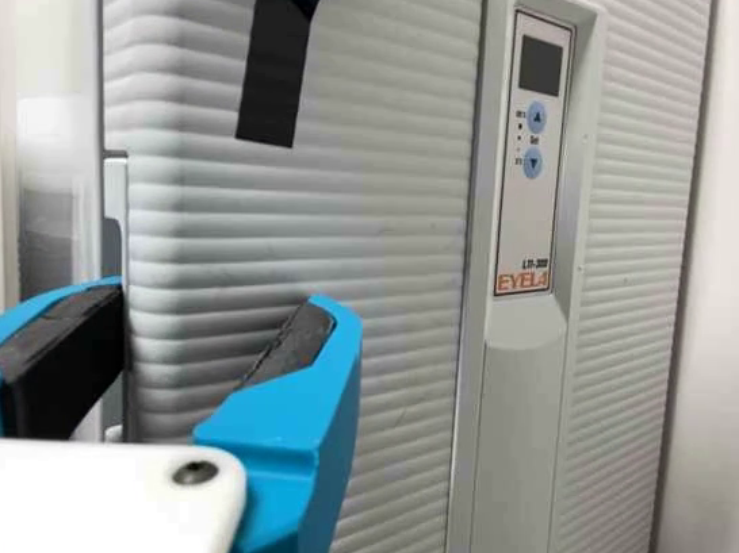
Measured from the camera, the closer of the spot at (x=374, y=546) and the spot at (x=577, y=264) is the spot at (x=374, y=546).
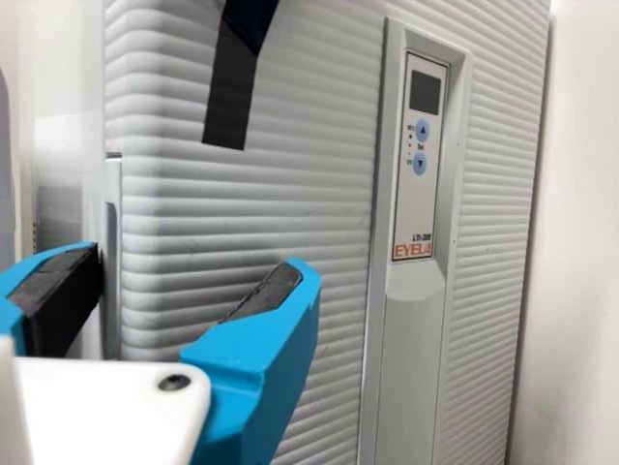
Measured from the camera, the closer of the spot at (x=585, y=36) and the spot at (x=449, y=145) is the spot at (x=449, y=145).
